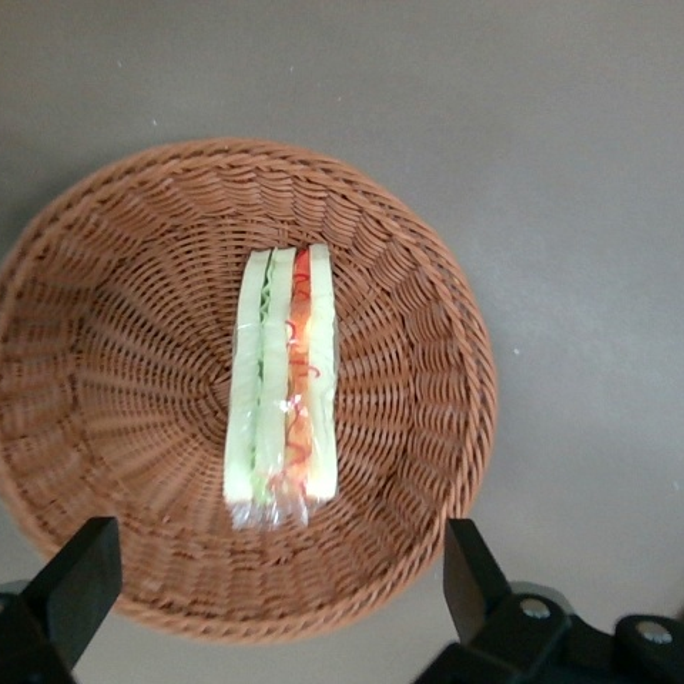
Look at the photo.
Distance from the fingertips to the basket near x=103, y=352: 23 centimeters.
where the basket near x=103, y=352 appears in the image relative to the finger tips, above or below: Above.
